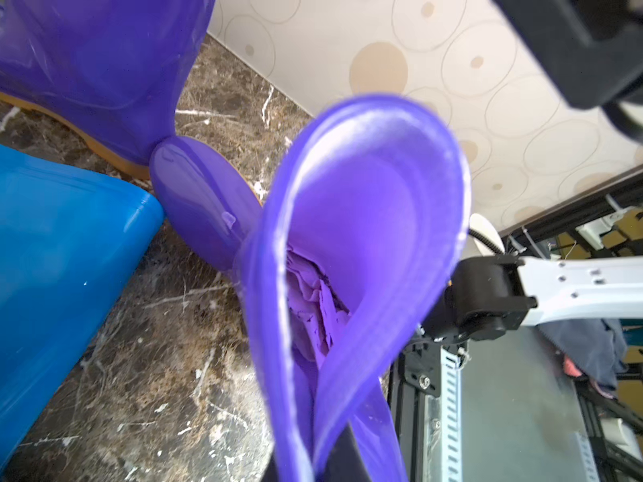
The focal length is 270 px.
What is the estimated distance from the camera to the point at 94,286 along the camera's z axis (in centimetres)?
19.9

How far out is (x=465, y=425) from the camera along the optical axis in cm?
39.5

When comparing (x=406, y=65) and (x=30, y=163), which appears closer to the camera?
(x=30, y=163)

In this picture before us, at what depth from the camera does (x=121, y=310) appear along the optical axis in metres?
0.24

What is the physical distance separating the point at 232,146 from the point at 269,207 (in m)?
0.36

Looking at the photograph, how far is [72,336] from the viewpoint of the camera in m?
0.19

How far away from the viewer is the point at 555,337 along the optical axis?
0.60 meters

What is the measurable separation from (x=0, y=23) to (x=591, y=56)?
1.170ft

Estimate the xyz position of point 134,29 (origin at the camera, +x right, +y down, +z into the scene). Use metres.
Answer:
(-0.123, -0.130, 0.172)

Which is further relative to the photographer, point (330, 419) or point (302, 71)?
point (302, 71)

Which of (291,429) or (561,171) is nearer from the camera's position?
(291,429)

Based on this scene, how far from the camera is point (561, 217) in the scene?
582mm

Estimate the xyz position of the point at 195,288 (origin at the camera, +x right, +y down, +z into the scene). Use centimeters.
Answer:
(-13.2, 4.6, 27.6)

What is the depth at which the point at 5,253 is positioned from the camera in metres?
0.18

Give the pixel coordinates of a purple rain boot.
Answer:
(346, 250)

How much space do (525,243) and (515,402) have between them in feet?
1.06

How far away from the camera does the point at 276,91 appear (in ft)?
1.56

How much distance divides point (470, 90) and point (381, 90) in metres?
0.15
